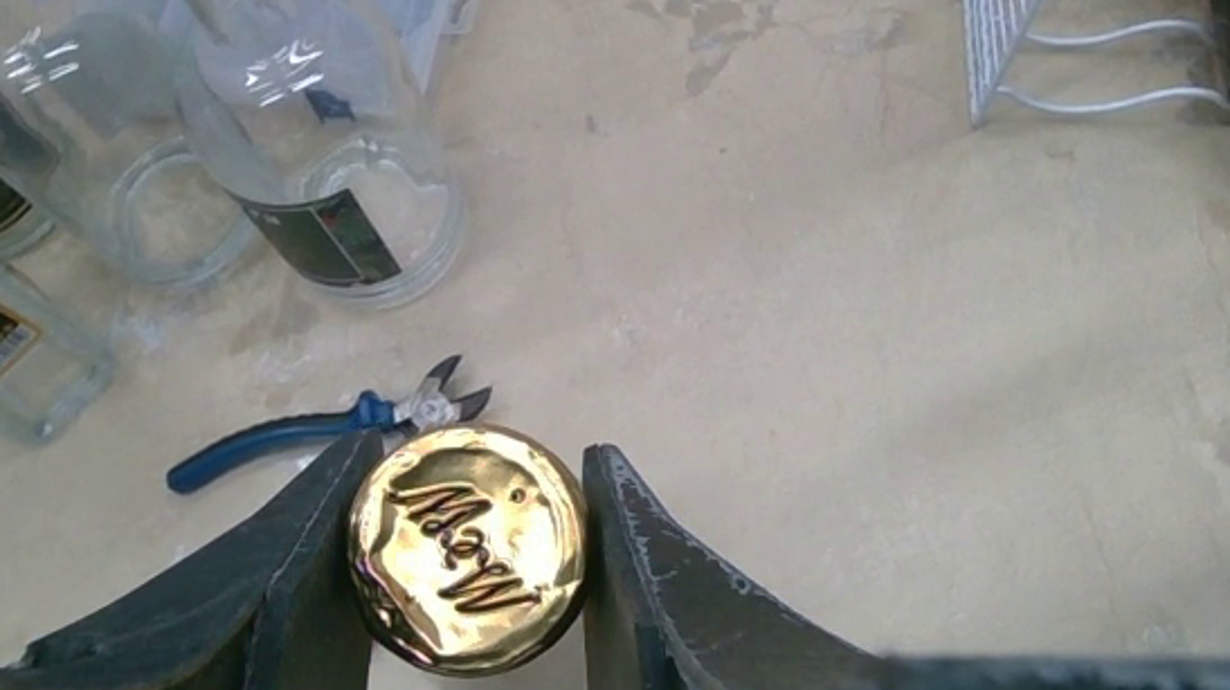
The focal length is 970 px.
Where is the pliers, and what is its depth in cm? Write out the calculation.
Location: (232, 455)
Edge pixels: (170, 485), (445, 393)
Span in the image = sqrt((445 - 170)^2 + (485 - 393)^2) = 290 px
True span: about 13.5 cm
Distance from the camera = focal length * true span / span in the image = 970 * 13.5 / 290 = 45.2 cm
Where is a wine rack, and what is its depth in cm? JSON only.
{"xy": [1087, 39], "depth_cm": 48.3}
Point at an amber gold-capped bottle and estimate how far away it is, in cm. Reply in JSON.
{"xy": [464, 513], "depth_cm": 10.7}
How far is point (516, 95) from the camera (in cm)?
52.3
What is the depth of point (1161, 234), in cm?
44.4
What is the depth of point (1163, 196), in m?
0.451
